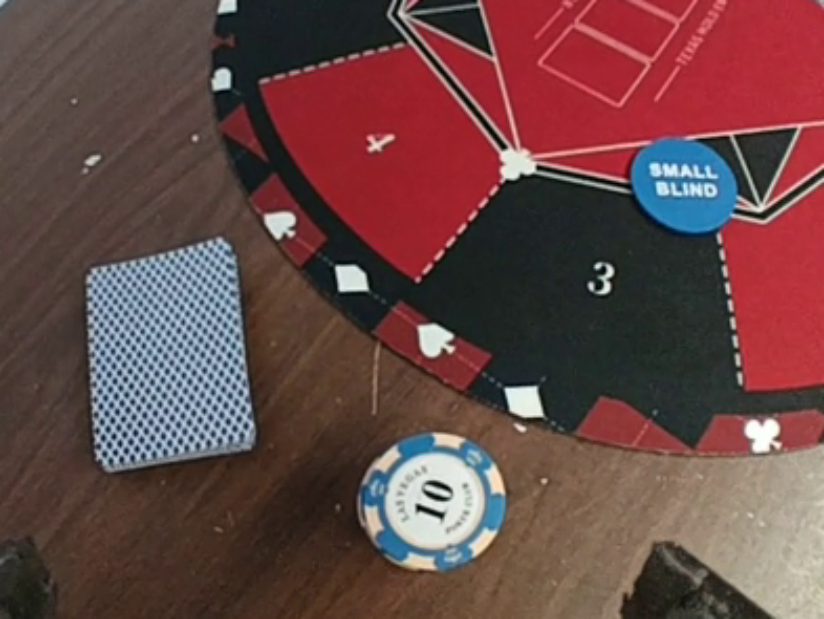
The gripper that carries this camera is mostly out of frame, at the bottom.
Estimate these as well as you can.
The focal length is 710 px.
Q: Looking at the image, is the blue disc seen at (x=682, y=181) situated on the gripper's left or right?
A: right
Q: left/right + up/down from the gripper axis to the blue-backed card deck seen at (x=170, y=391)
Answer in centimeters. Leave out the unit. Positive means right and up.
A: -6.3, -7.4
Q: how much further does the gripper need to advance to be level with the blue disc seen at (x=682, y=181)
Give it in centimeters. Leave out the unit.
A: 19.9
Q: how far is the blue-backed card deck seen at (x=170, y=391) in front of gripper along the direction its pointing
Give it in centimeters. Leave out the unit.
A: 14.4
